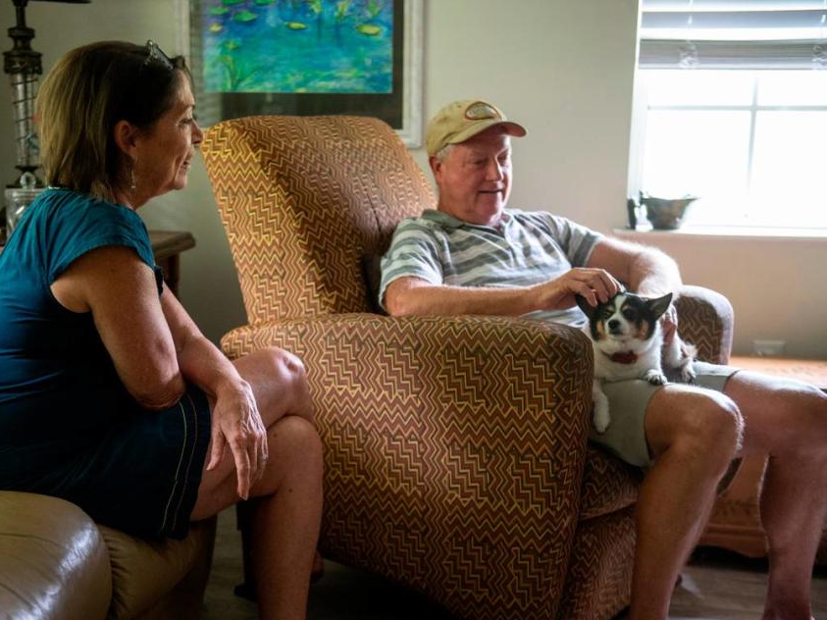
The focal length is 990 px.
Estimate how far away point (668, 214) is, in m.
2.92
